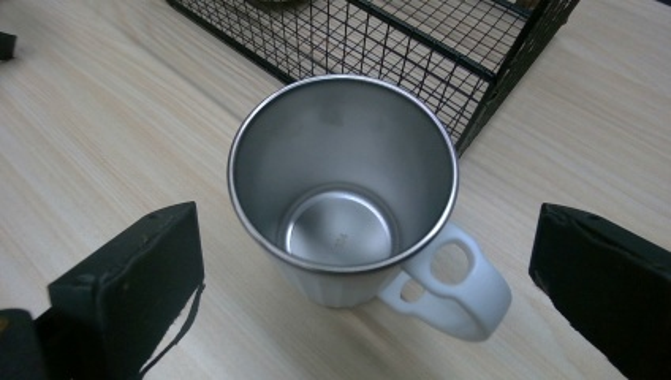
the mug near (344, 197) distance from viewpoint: 0.194 m
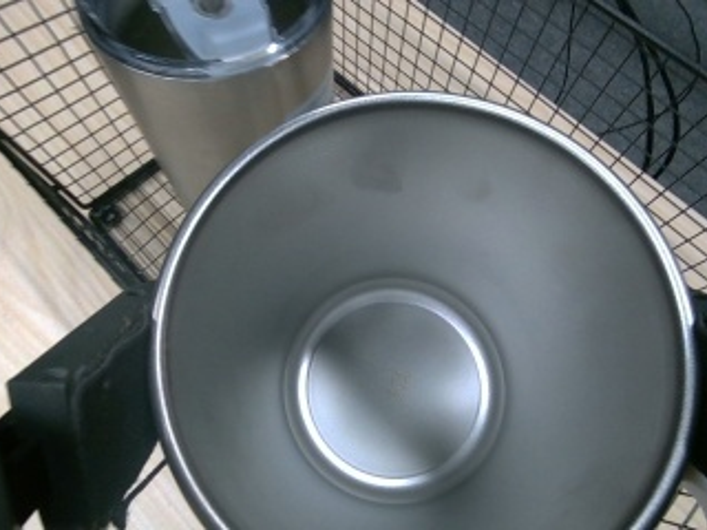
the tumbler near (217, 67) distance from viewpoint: 0.153 m
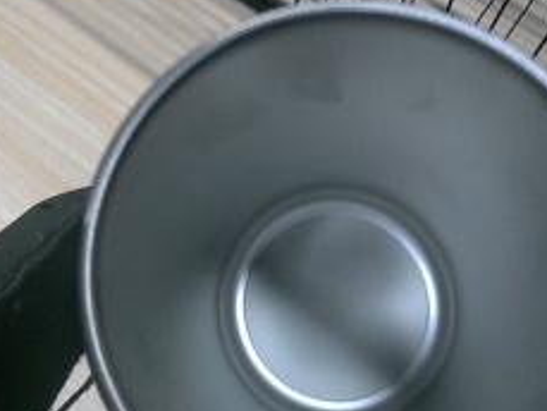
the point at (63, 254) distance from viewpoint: 0.074 m
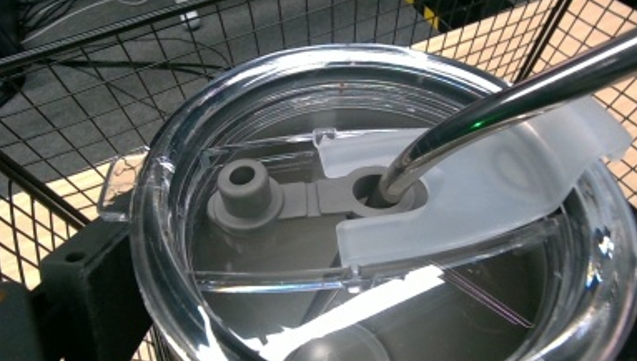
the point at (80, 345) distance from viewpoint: 0.067 m
